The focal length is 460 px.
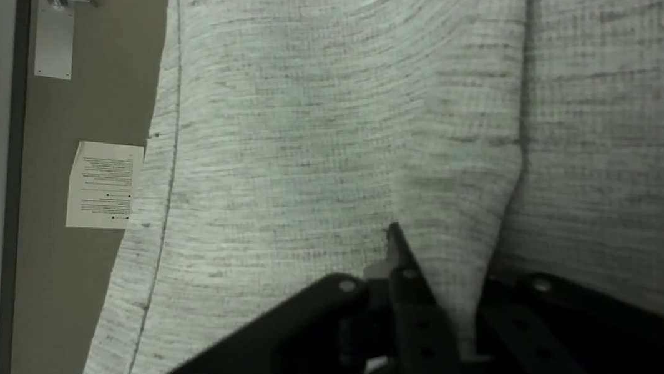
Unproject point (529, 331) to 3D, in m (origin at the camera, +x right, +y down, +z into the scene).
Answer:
(0.041, 0.030, 0.095)

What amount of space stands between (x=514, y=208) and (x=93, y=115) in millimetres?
1540

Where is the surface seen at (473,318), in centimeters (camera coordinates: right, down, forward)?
(3.4, 3.1, 10.9)

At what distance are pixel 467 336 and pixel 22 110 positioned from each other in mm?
1672

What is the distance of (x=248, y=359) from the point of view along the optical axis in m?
0.09

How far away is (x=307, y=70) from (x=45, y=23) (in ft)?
5.15

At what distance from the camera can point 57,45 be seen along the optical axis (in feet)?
4.63

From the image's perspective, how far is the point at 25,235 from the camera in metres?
1.40

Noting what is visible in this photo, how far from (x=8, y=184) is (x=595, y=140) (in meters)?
1.66

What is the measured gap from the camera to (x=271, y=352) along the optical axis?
0.09 metres

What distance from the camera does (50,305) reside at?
1.42 meters

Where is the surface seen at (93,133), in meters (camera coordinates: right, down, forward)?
(-0.748, -0.167, 1.431)

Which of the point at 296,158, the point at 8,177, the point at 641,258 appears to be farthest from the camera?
the point at 8,177

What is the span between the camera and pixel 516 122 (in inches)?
5.16

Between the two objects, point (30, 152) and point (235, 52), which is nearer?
point (235, 52)

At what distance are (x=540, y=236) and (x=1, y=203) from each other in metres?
1.70

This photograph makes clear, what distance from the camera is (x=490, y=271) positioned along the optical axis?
0.458 ft

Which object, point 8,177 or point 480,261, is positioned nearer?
point 480,261

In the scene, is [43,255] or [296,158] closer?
[296,158]

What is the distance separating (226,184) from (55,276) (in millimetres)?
1514

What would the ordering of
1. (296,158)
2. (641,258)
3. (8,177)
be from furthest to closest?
(8,177) > (296,158) > (641,258)

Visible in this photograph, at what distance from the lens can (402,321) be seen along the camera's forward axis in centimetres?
9.9

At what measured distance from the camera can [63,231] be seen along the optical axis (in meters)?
1.42
